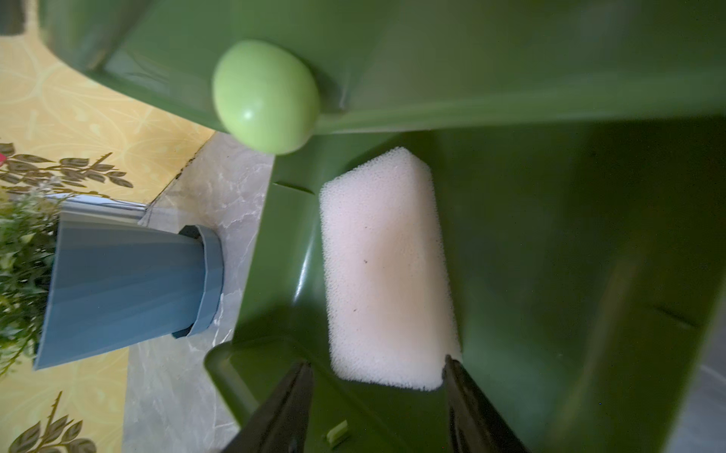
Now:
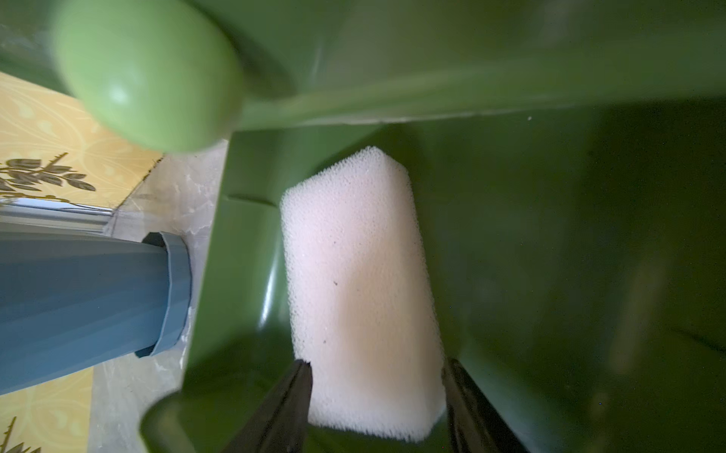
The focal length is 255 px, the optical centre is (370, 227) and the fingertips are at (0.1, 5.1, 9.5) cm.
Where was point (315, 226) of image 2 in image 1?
[349, 214]
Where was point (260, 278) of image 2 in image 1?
[298, 257]
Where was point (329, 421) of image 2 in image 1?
[357, 375]
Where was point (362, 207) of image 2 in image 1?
[390, 198]
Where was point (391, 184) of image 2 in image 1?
[416, 179]
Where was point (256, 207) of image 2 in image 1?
[300, 194]
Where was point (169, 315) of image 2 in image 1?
[204, 300]
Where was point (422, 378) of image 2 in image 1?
[435, 341]
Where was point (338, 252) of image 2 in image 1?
[368, 235]
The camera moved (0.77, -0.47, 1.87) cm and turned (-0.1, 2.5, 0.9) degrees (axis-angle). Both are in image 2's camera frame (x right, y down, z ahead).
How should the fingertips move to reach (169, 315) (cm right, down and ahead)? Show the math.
In image 1: (204, 300)
Lens distortion: small
Corrected for the turn = (204, 300) rotated by (0.1, -2.5, -0.9) degrees = (189, 304)
Disparity in x = 189 - 169 = 20 px
Pixels from centre = 189 - 370 = -181 px
Depth = (focal length × move right - pixels from centre × move ahead) / disparity = (255 × 0.77 - (-181) × 1.87) / 20 = (196.35 - (-338.47)) / 20 = 534.82 / 20 = 26.7 cm
Right of the camera ≈ -21.2 cm
Down from the camera ≈ 8.6 cm
Offset = (right, down, depth) - fingertips = (-21.2, 8.6, 26.7) - (0.1, 5.1, 9.5) = (-21.3, 3.5, 17.2) cm
Between the fingers? no
